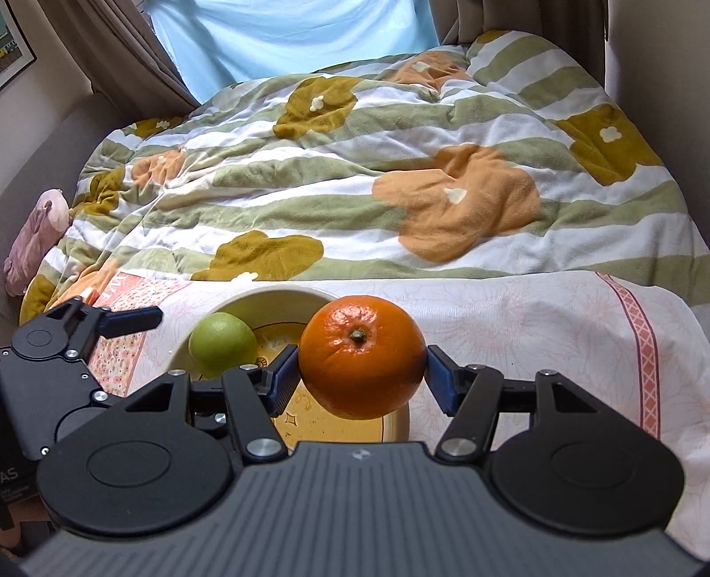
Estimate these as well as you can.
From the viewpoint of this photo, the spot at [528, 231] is 45.8 cm away.
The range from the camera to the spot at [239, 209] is 69.9 cm.
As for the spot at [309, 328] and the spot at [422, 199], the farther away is the spot at [422, 199].
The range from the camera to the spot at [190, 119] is 117.1 cm.
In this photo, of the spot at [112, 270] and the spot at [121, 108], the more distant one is the spot at [121, 108].
